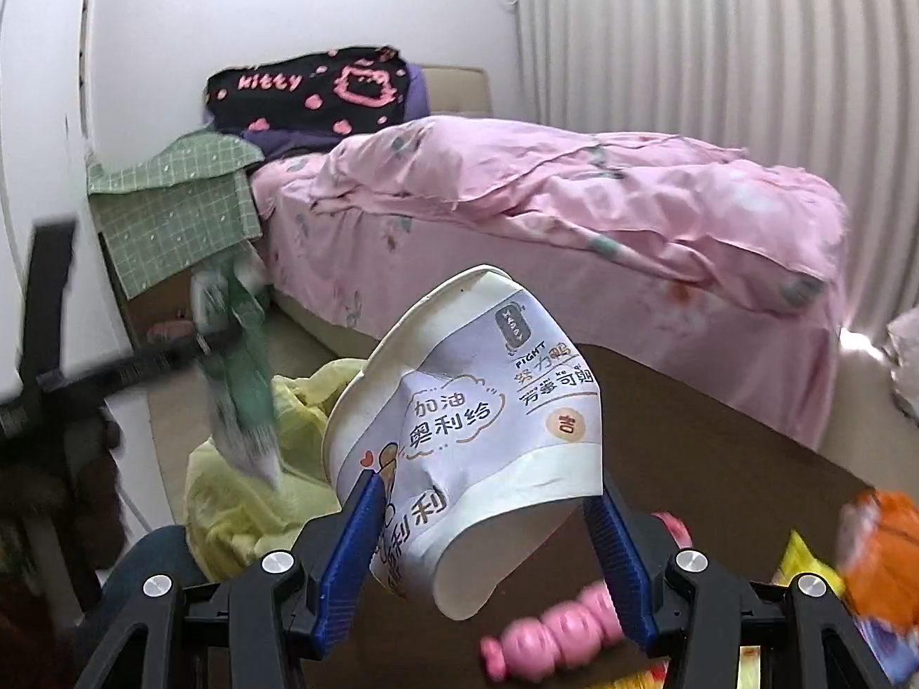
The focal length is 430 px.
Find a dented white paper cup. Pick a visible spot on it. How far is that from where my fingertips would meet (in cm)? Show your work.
Where the fingertips would meet: at (488, 489), depth ≈ 12.9 cm
Dented white paper cup: at (477, 438), depth ≈ 10.6 cm
Forward = object depth - fingertip depth = 10.6 - 12.9 = -2.3 cm
Right of the fingertips ≈ -0.3 cm
Down from the fingertips ≈ -1.9 cm
Distance = √(forward² + right² + down²) = √((-2.3)² + (-0.3)² + (-1.9)²) = 3.0 cm
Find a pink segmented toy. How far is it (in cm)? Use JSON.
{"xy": [551, 634], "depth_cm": 18.9}
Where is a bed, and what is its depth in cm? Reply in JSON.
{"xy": [551, 230], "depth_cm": 55.7}
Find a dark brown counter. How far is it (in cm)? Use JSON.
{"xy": [729, 460], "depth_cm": 32.0}
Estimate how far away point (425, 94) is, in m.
1.906
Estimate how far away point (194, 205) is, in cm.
120.3
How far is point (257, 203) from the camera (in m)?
1.339
